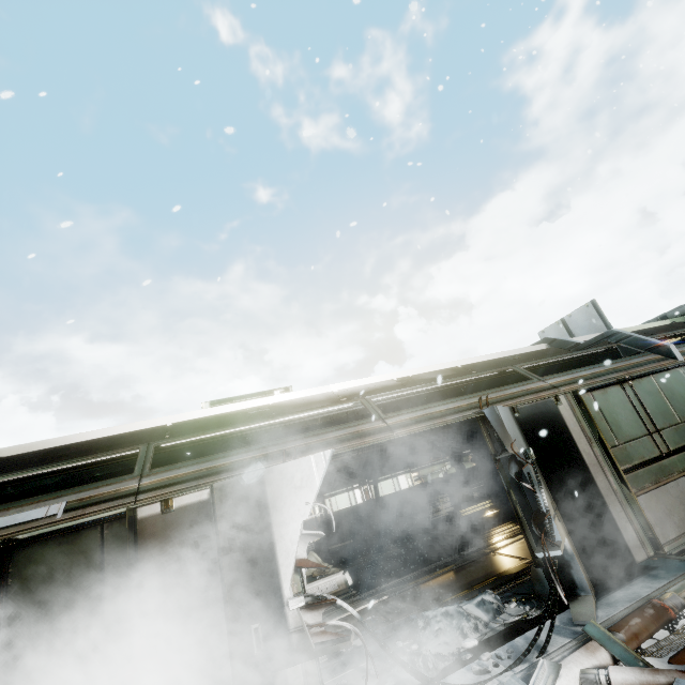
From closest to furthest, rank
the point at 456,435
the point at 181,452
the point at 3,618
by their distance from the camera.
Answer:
the point at 3,618 → the point at 181,452 → the point at 456,435

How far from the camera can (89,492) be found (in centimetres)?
433

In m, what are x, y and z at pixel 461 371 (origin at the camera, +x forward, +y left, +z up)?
(8.88, -3.09, -0.76)

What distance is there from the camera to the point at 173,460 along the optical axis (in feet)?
28.8

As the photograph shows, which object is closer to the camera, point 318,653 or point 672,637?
point 318,653

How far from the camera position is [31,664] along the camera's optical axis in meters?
3.21

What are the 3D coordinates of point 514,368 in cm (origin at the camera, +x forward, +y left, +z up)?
(746, -374, -57)

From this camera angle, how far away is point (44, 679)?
3186 millimetres

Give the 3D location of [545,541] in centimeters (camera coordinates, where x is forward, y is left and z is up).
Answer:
(462, -274, -268)

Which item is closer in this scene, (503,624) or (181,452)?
(503,624)

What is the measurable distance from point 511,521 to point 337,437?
9.33m

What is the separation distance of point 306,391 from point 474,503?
8305mm

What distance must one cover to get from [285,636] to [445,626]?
2559mm

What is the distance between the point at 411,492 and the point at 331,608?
5.49m

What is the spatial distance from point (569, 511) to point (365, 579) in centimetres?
653

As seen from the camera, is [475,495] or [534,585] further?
[475,495]

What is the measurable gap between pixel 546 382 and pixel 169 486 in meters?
6.84

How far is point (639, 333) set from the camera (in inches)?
448

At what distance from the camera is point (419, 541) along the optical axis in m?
10.7

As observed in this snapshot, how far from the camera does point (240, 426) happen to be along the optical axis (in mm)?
5617

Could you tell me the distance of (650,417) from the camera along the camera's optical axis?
20.9 feet

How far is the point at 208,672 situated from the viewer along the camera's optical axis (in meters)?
3.62

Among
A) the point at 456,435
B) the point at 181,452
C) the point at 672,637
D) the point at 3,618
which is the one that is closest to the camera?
the point at 3,618
